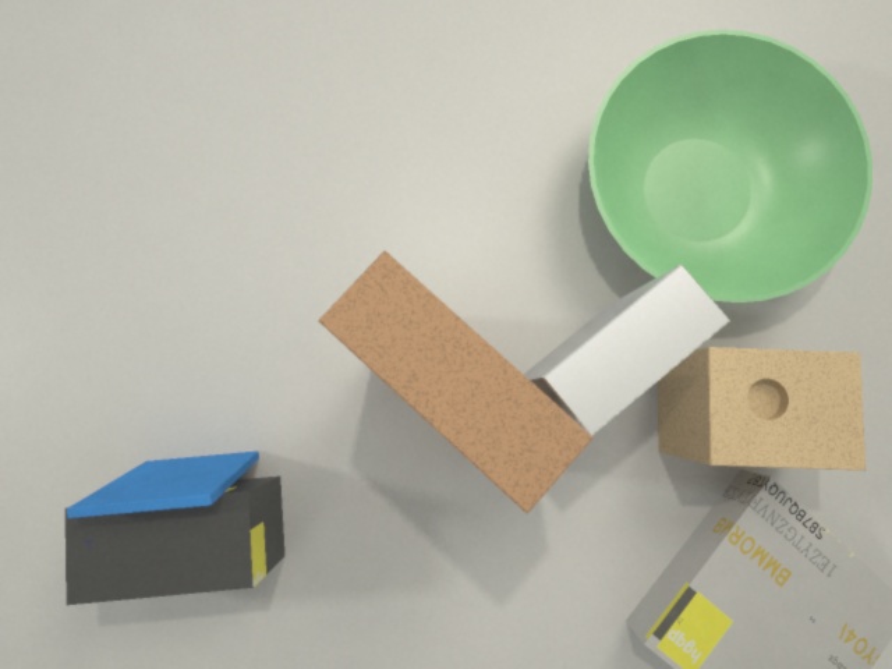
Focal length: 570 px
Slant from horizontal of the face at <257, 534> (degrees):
89
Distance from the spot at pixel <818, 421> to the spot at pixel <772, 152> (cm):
17.8
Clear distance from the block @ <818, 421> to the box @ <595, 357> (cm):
1.3
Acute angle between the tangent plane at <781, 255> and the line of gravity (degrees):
40
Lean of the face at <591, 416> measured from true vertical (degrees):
90
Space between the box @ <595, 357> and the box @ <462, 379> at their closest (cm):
0.6
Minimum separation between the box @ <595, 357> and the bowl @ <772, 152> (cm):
1.5
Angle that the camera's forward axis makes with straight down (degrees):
6
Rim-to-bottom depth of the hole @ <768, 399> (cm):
0.7
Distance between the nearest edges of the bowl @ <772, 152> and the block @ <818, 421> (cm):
2.8
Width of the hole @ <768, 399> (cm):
2.1
